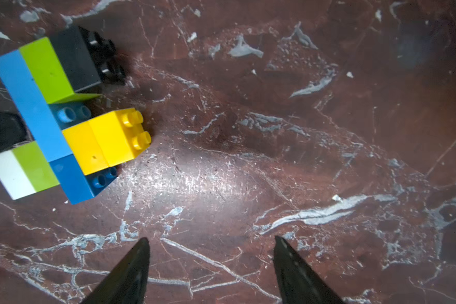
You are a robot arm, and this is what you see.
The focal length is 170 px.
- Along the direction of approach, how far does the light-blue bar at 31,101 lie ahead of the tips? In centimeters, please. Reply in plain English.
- About 4.6 cm, forward only.
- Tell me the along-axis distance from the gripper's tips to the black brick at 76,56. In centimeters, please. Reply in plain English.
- 5.2 cm in the pointing direction.
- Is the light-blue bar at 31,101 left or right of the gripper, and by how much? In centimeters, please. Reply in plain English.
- About 11.5 cm to the left.
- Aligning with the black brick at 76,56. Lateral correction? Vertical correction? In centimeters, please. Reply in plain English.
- That's 8.2 cm to the left and 8.7 cm up.
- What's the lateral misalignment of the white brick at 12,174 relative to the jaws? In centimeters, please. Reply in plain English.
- 14.0 cm to the left, approximately.
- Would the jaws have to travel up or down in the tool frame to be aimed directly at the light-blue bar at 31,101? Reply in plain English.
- In gripper coordinates, the vertical direction toward the light-blue bar at 31,101 is up.
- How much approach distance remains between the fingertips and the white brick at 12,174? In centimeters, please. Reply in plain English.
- 3.6 cm ahead.
